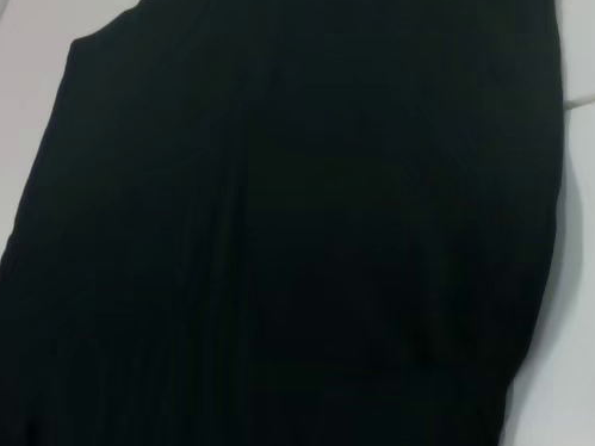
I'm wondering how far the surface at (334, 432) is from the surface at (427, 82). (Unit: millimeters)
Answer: 208 millimeters
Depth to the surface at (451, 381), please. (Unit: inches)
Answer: 12.8 inches
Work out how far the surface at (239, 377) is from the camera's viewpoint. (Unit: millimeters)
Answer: 416 millimeters
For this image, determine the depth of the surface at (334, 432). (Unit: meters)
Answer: 0.355 meters
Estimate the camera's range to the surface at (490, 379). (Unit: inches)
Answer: 12.4 inches
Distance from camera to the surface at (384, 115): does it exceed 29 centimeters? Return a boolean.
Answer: true
